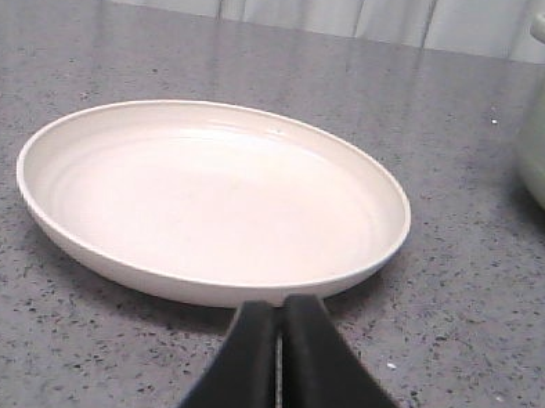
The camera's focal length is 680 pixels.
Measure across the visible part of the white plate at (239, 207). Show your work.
True span ≈ 18.1 cm
Edge pixels: (17, 178), (407, 230)
Span in pixels = sqrt((407 - 17)^2 + (230 - 178)^2) = 393 px
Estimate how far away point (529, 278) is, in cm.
36.2
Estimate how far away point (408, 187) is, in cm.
44.1
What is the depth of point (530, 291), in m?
0.352
